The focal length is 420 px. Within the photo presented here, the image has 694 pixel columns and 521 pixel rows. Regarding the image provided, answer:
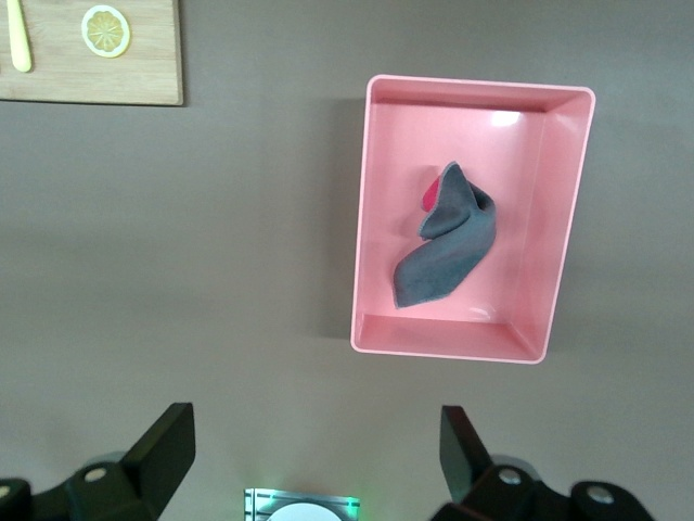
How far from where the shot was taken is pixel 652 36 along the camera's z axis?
0.504 metres

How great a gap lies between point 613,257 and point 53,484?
0.974 m

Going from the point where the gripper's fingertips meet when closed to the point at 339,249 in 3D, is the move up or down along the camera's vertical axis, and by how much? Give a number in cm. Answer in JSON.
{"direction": "up", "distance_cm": 7.8}

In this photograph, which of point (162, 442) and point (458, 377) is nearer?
point (162, 442)

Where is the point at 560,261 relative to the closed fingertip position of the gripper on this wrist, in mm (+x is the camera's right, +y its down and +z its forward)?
(252, -61, 316)

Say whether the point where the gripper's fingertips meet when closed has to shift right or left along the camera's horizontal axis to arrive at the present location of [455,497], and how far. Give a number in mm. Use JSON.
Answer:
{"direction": "right", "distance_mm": 44}

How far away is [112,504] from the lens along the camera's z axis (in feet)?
0.310

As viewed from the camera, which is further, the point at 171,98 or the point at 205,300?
the point at 205,300

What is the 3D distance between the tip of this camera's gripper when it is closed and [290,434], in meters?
0.563

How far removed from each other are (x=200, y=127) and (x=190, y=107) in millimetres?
27

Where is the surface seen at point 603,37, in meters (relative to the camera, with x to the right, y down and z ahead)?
(0.309, -0.274, 0.507)

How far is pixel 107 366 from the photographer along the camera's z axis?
65.6cm

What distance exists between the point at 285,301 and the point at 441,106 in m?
0.342

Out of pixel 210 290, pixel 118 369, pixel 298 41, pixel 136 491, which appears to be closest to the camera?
pixel 136 491

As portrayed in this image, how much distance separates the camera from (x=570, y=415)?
643 millimetres

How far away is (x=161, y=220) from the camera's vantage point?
0.591m

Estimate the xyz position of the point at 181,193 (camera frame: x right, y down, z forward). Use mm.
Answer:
(-233, -95, 580)

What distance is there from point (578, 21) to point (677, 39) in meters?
0.120

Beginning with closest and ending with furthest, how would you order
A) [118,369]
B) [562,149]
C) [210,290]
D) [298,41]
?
[562,149], [298,41], [210,290], [118,369]

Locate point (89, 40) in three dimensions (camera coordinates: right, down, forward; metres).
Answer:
(-0.327, -0.278, 0.522)

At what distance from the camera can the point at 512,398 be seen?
64.1cm

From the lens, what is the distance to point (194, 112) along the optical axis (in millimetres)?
550

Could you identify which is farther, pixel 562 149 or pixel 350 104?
pixel 350 104

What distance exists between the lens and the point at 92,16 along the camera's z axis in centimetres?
51.5

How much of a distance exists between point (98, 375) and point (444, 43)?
700 millimetres

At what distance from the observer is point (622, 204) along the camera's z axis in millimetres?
557

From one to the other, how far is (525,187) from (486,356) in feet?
0.754
